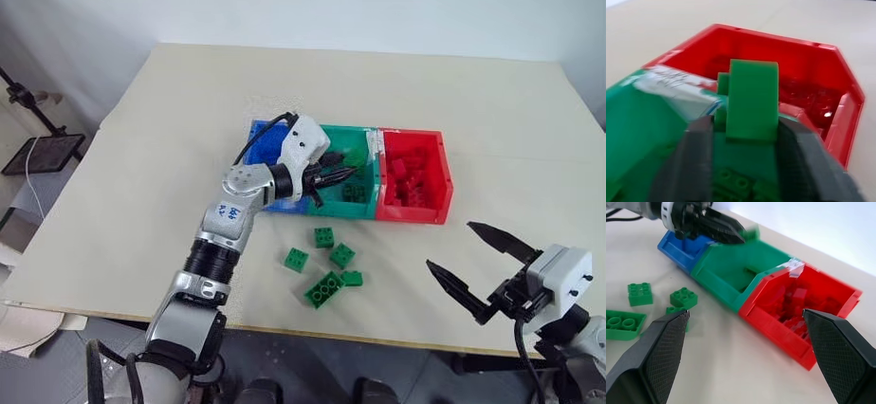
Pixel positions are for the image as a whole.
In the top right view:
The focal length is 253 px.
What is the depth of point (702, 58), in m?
0.28
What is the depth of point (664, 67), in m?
0.21
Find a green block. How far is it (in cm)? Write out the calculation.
Location: (752, 101)
Endpoints: (728, 99), (778, 102)
Apparent size = sqrt((778 - 728)**2 + (102 - 99)**2) = 50 px
Real size ~ 1.9 cm
Depth = focal length * real size / apparent size = 253 * 1.9 / 50 = 9.6 cm
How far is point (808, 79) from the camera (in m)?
0.26
